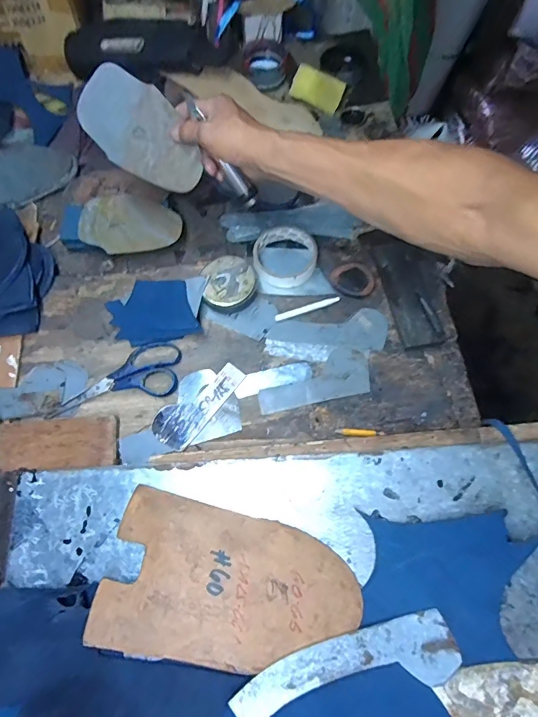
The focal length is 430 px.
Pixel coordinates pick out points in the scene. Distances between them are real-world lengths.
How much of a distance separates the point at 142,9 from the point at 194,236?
458 millimetres

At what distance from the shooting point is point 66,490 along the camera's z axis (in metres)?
0.487

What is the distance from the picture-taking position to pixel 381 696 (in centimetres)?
39.6

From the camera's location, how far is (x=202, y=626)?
41.7 centimetres

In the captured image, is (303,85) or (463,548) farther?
(303,85)

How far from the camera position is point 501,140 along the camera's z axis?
4.921 ft

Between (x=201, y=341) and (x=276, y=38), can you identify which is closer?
(x=201, y=341)

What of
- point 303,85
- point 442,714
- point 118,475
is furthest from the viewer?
point 303,85

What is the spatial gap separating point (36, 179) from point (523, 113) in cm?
157.5

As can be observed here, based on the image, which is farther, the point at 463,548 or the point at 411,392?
the point at 411,392

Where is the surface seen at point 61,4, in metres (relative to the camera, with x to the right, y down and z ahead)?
(-0.315, -0.537, 0.657)

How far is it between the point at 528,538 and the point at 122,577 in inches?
16.35

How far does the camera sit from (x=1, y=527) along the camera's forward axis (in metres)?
0.479

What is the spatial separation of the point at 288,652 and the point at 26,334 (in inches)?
19.54

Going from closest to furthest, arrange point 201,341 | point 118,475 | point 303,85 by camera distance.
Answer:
point 118,475 < point 201,341 < point 303,85

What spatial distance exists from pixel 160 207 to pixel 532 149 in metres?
1.339

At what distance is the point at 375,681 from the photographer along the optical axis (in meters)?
0.400

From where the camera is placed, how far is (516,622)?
41.4cm

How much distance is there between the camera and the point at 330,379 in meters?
0.540

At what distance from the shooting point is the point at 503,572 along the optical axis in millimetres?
427

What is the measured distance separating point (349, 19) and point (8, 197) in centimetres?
69.3

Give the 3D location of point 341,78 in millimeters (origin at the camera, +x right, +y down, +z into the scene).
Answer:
(121, -466, 722)

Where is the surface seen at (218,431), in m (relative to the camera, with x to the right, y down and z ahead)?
(-0.061, 0.088, 0.523)
